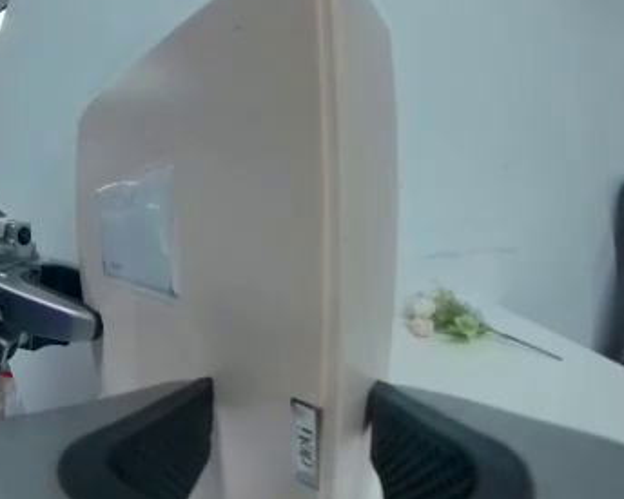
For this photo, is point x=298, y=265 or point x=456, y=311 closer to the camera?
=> Point x=298, y=265.
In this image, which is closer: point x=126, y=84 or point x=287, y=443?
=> Going with point x=287, y=443.
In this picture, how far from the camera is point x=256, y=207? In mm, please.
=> Its depth is about 72 mm.
